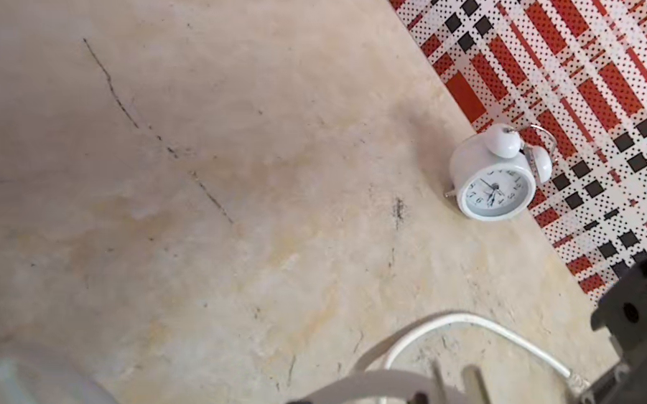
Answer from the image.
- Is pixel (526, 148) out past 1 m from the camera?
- no
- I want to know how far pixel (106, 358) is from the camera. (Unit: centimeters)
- ~29.6 cm
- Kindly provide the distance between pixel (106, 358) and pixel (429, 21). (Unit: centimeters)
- ~54.5 cm
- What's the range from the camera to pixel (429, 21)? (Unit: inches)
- ~26.1 in
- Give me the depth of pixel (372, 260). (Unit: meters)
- ~0.410 m
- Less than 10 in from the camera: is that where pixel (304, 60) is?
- no
